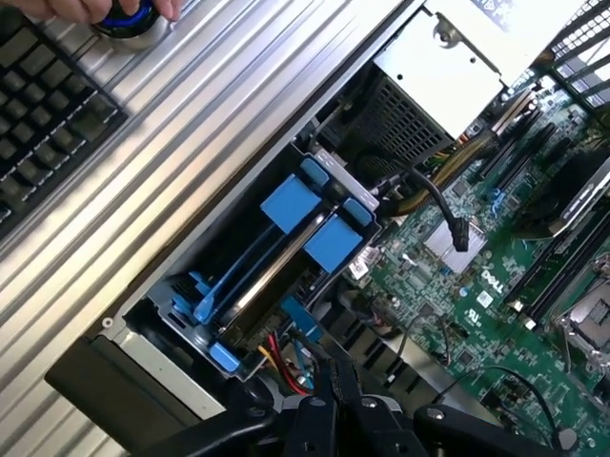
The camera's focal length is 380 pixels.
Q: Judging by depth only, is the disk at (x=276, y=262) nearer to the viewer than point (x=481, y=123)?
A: Yes
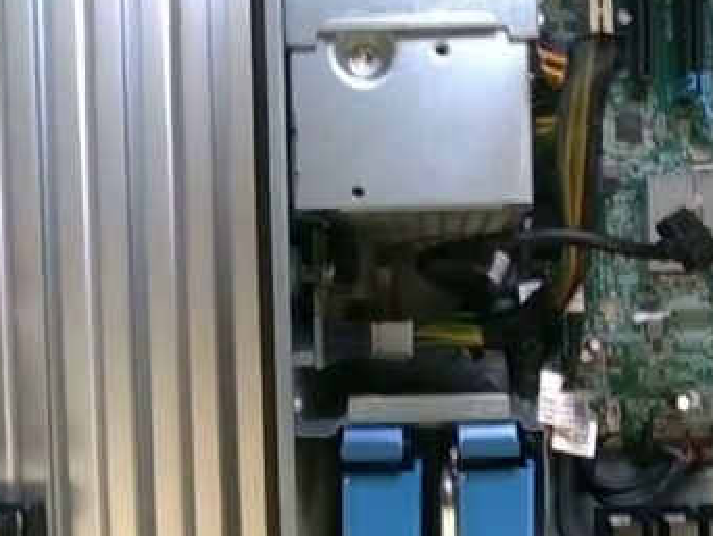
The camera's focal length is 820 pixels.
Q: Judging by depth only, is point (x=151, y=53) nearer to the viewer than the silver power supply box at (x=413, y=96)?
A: No
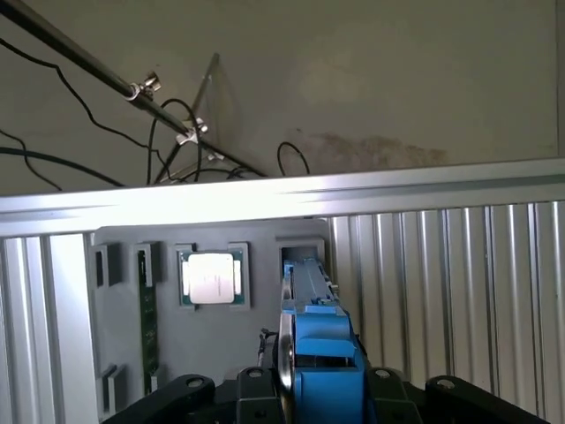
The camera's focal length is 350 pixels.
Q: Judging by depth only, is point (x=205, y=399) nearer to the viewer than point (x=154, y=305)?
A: Yes
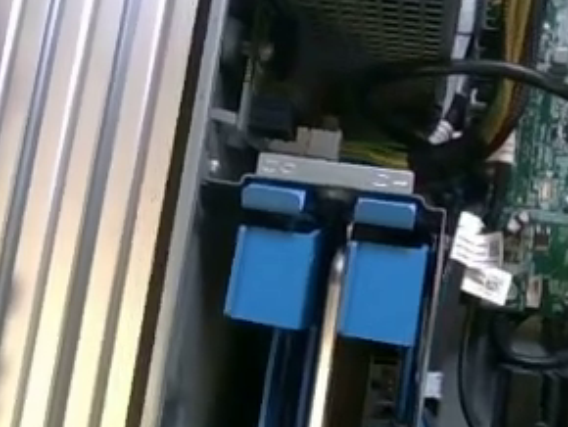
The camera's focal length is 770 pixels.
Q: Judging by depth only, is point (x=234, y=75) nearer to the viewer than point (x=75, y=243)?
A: Yes
